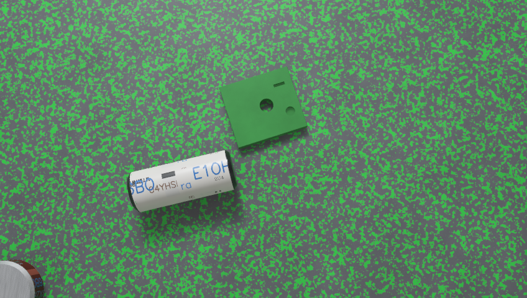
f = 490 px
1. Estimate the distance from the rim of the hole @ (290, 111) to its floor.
Roughly 0.4 centimetres.
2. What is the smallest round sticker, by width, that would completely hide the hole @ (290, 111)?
Roughly 1.3 centimetres.
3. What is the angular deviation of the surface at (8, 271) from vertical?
Roughly 90°.
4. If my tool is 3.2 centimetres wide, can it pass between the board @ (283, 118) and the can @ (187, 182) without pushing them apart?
No.
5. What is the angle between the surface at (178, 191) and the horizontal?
Roughly 34°.
